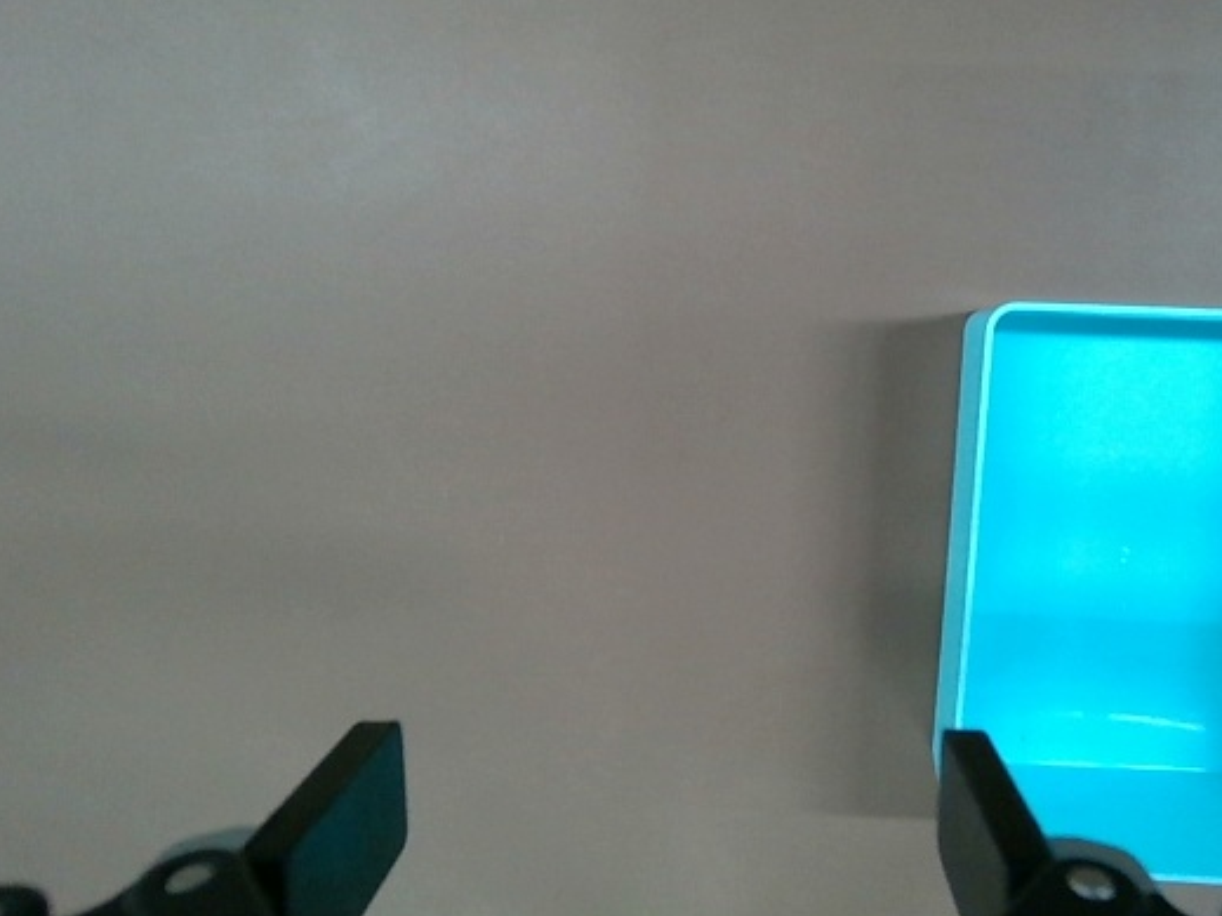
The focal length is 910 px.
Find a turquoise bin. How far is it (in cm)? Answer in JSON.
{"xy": [1201, 490], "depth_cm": 56.1}
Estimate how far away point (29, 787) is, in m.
0.64
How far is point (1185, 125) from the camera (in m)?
0.53
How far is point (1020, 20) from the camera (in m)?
0.52
